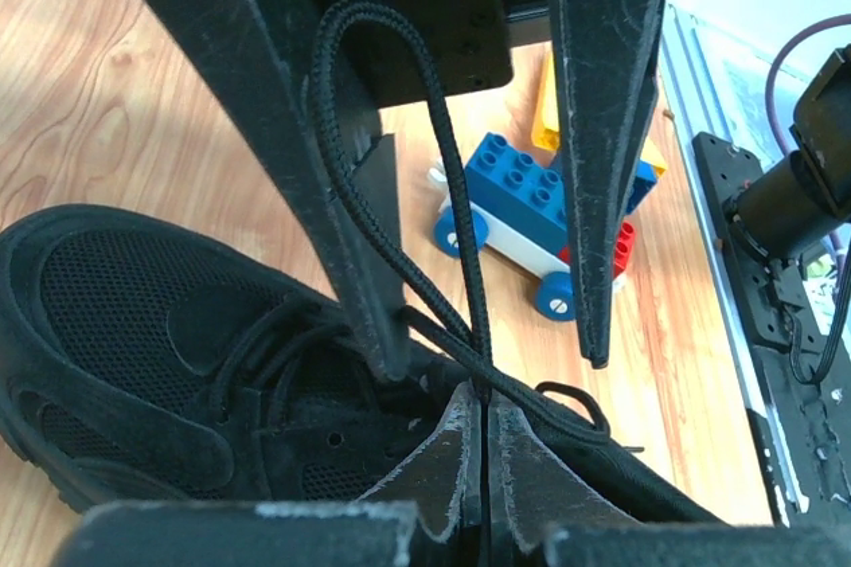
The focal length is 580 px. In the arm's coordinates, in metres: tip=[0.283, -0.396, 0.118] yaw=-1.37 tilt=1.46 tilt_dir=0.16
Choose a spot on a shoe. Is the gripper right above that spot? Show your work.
Shoe: pixel (174, 383)
Where the gripper would land: (384, 502)
Error right in the picture ~ -0.076 m
Error up in the picture ~ 0.004 m
Picture right, in the arm's axes = (cos(yaw), sin(yaw)) = (cos(-1.37), sin(-1.37)) = (0.199, -0.980)
Picture up, in the arm's axes = (-sin(yaw), cos(yaw)) = (0.980, 0.199)
Move = error right * picture right + error up * picture up = -0.076 * (0.199, -0.980) + 0.004 * (0.980, 0.199) = (-0.011, 0.075) m
Target = tip + move = (0.283, -0.396) + (-0.011, 0.075) = (0.272, -0.321) m
Length of the move = sqrt((-0.011)**2 + 0.075**2) = 0.076 m
Lined up (within 0.02 m)? 0.076 >= 0.02, so no
